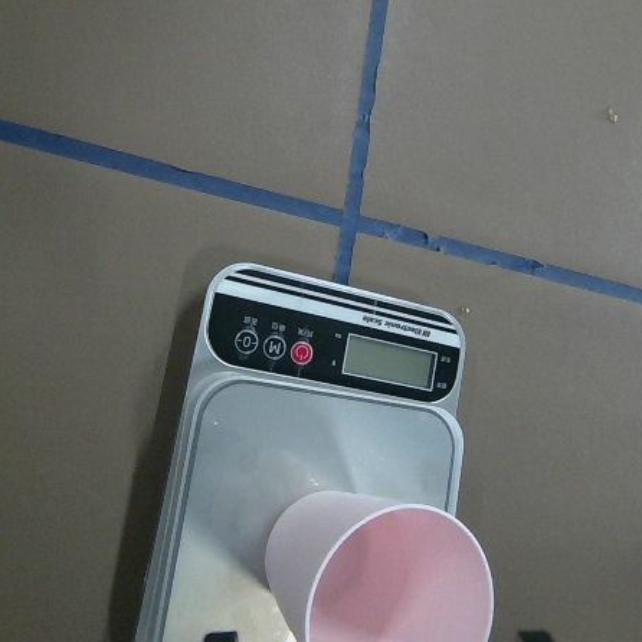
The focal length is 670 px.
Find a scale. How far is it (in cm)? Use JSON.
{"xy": [324, 383], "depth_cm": 34.0}
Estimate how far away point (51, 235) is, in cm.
31.3
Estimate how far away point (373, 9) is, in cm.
38.8
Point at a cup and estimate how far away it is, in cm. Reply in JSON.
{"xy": [363, 569], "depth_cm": 30.6}
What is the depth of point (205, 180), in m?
0.343
